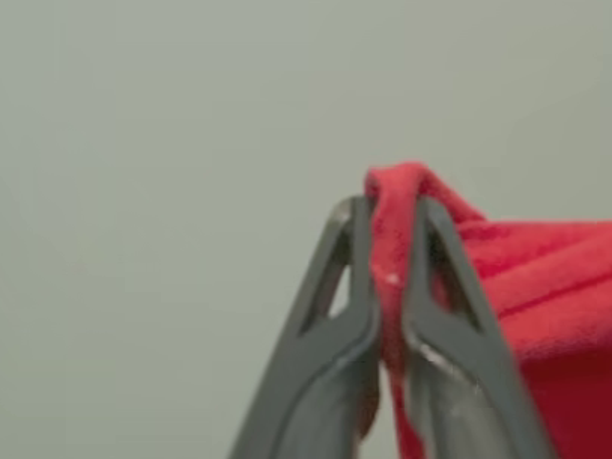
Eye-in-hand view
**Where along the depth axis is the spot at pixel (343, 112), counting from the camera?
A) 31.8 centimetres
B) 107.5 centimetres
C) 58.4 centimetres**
C)

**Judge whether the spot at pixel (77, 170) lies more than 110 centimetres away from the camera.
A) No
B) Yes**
A)

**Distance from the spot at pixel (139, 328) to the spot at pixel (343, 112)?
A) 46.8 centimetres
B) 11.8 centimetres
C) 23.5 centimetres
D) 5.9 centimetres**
C)

